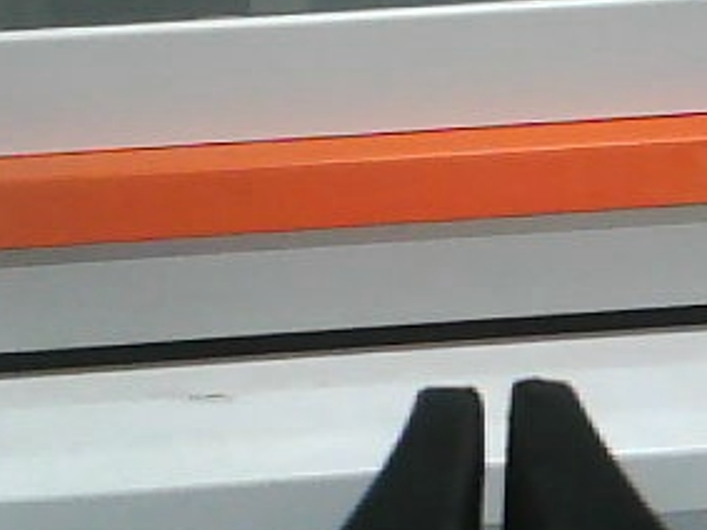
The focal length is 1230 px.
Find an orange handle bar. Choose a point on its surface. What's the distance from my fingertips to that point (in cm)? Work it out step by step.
Where the fingertips would meet: pixel (496, 470), depth ~ 12.0 cm
Orange handle bar: pixel (321, 183), depth ~ 36.7 cm
Ahead = object depth - fingertip depth = 36.7 - 12.0 = 24.7 cm
Right of the fingertips ~ -5.2 cm
Down from the fingertips ~ -2.4 cm
Total distance = sqrt(ahead**2 + right**2 + down**2) = sqrt(24.7**2 + (-5.2)**2 + (-2.4)**2) = 25.4 cm
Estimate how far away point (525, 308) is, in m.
0.40
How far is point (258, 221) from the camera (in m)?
0.37
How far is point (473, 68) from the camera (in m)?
0.38
